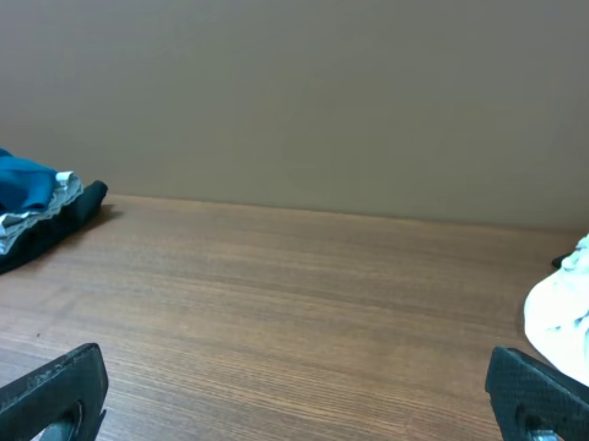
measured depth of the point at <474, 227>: 58 centimeters
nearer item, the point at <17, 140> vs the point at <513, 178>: the point at <513, 178>
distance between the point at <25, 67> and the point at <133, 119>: 21 centimeters
